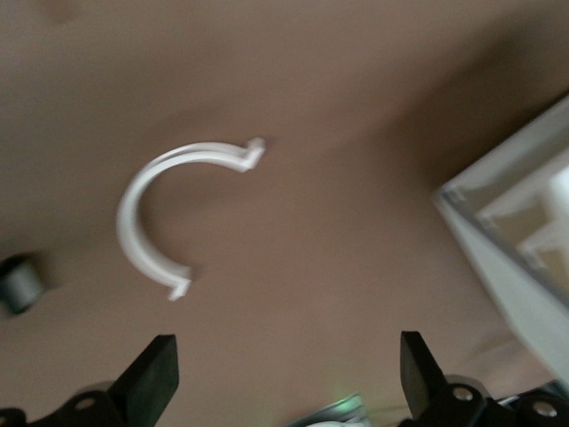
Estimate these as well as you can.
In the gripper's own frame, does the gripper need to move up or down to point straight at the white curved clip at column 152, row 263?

down

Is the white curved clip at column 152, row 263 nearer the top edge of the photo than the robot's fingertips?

yes

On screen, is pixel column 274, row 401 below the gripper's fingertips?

yes

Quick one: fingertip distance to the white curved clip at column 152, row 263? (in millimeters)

281

